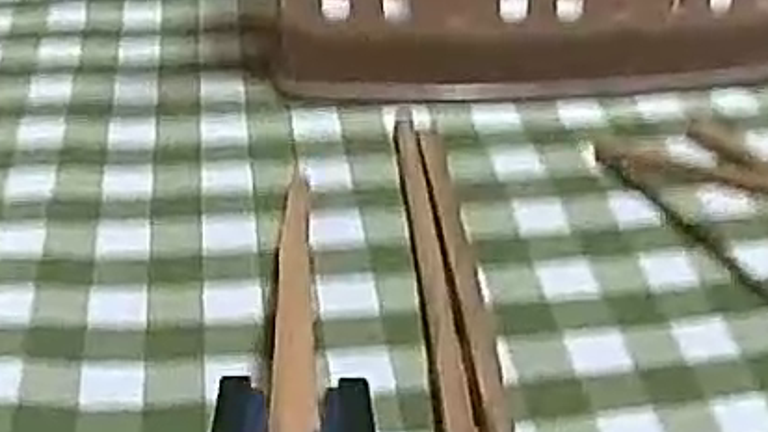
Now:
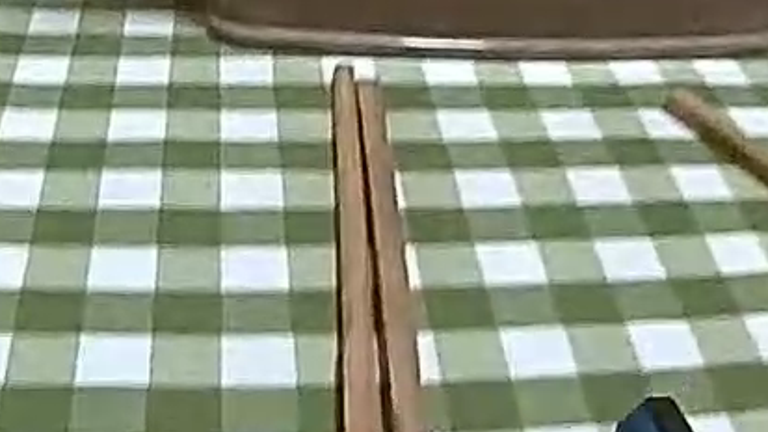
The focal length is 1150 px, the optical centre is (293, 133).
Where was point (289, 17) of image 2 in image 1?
[350, 75]
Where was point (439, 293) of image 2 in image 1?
[509, 308]
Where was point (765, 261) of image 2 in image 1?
out of view
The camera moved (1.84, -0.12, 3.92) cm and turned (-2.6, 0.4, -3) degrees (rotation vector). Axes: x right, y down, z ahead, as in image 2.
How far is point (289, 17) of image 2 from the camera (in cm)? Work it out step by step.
Match in image 1: (350, 75)
Lens distortion: small
With the camera's turn undone = (350, 75) rotated by (2.6, -0.4, 3) degrees = (346, 25)
Parallax in x = 346 - 289 = 57 px
Pixels from centre = 346 - 293 = 53 px
Depth = (focal length * move right - pixels from centre * move ahead) / parallax = (1150 * 1.84 - 53 * 3.92) / 57 = (2116 - 207.76) / 57 = 1908.24 / 57 = 33.5 cm
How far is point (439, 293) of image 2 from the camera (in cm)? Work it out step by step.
Match in image 1: (509, 308)
Lens distortion: small
With the camera's turn undone = (509, 308) rotated by (2.6, -0.4, 3) degrees = (491, 266)
Parallax in x = 491 - 439 = 52 px
Pixels from centre = 491 - 293 = 198 px
Depth = (focal length * move right - pixels from centre * move ahead) / parallax = (1150 * 1.84 - 198 * 3.92) / 52 = (2116 - 776.16) / 52 = 1339.84 / 52 = 25.8 cm
